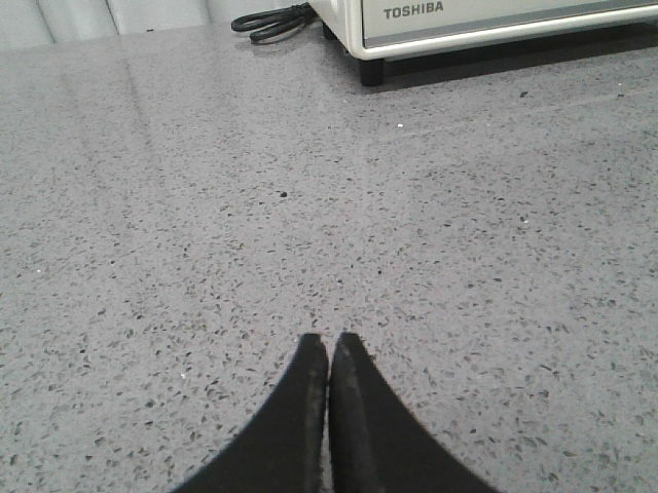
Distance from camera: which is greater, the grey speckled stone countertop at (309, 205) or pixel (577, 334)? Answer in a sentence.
Of the pair the grey speckled stone countertop at (309, 205) and pixel (577, 334), the one farther out is the grey speckled stone countertop at (309, 205).
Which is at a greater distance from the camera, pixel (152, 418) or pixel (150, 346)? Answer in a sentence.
Seen from the camera, of pixel (152, 418) and pixel (150, 346) the further one is pixel (150, 346).
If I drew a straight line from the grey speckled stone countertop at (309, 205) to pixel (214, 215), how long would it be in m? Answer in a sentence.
The direct distance between the grey speckled stone countertop at (309, 205) and pixel (214, 215) works out to 0.047 meters.
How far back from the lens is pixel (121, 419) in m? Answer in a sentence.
The distance between the lens and pixel (121, 419) is 0.159 meters.
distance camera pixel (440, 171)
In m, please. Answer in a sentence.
Pixel (440, 171) is at a depth of 0.264 meters.
